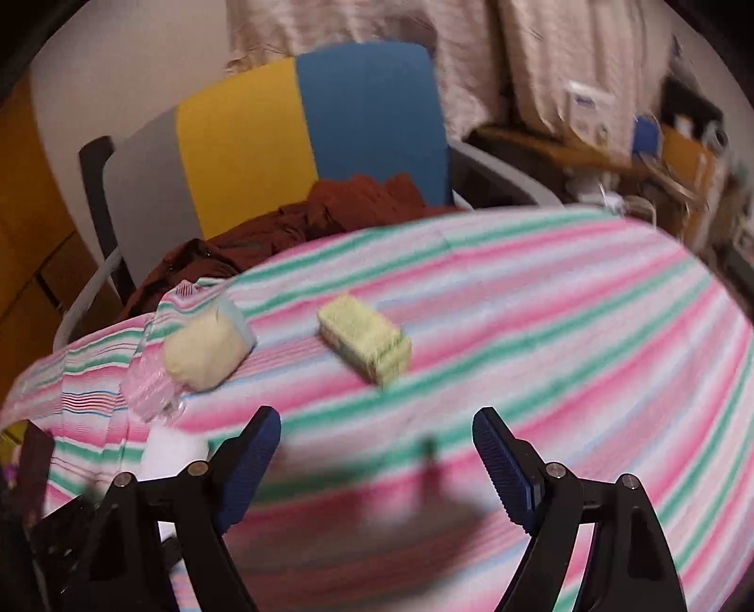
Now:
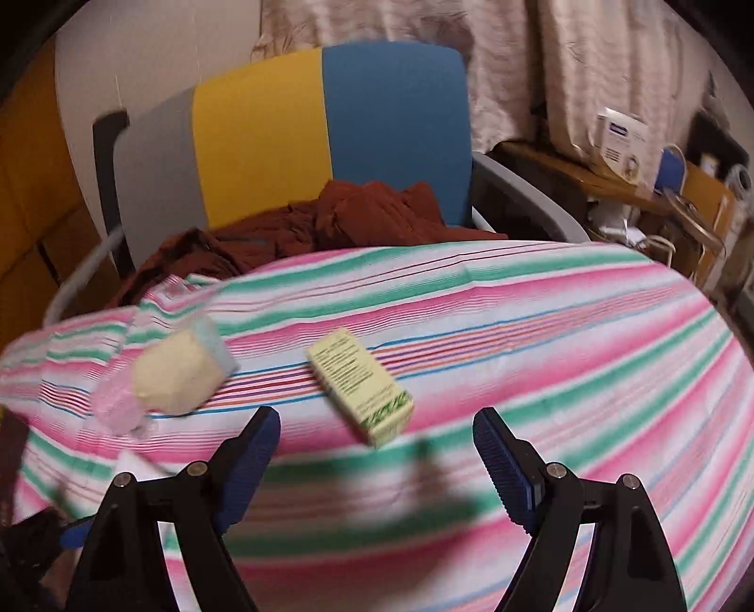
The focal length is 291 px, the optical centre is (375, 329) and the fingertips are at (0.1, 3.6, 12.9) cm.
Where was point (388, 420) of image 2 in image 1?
[391, 357]
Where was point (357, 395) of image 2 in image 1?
[364, 341]
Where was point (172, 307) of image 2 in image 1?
[186, 305]
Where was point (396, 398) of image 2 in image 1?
[396, 339]
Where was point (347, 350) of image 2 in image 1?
[351, 309]
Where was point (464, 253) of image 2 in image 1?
[444, 227]
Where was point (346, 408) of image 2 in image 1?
[354, 355]
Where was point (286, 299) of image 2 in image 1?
[292, 282]
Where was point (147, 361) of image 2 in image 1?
[177, 339]
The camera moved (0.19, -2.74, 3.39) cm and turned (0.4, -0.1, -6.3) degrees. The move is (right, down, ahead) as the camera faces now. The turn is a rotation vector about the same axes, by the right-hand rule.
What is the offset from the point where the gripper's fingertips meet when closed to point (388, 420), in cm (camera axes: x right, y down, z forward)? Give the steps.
Same point in image 1: (391, 357)
Lens distortion: small
Without the rotation = (391, 357) rotated by (-0.4, 0.1, 6.3) degrees = (388, 361)
Parallax in y = 361 - 420 = -59 px
Pixels from centre = 361 - 329 = 32 px
Depth = (focal length * move down - pixels from centre * move ahead) / parallax = (291 * (-2.74) - 32 * 3.39) / (-59) = (-797.34 - 108.48) / (-59) = -905.82 / (-59) = 15.4 cm
Right of the camera = (x - centre x) * depth / focal length = (388 - 375) * 15.4 / 291 = 0.7 cm
Down from the camera = (y - centre y) * depth / focal length = (420 - 329) * 15.4 / 291 = 4.8 cm
Offset = (right, down, depth) - fingertips = (0.7, 4.8, 15.4) - (0.1, 3.6, 12.9) = (0.6, 1.2, 2.5) cm
Between the fingers? no
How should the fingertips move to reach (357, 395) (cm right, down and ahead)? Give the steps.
Same point in image 1: (364, 341)
Lens distortion: small
Without the rotation = (364, 341) rotated by (-0.4, 0.1, 6.3) degrees = (363, 342)
Parallax in y = 342 - 395 = -53 px
Pixels from centre = 342 - 329 = 13 px
Depth = (focal length * move down - pixels from centre * move ahead) / parallax = (291 * (-2.74) - 13 * 3.39) / (-53) = (-797.34 - 44.07) / (-53) = -841.41 / (-53) = 15.9 cm
Right of the camera = (x - centre x) * depth / focal length = (357 - 375) * 15.9 / 291 = -1.0 cm
Down from the camera = (y - centre y) * depth / focal length = (395 - 329) * 15.9 / 291 = 3.6 cm
Offset = (right, down, depth) - fingertips = (-1.0, 3.6, 15.9) - (0.1, 3.6, 12.9) = (-1.1, 0.0, 3.0) cm
Between the fingers? no
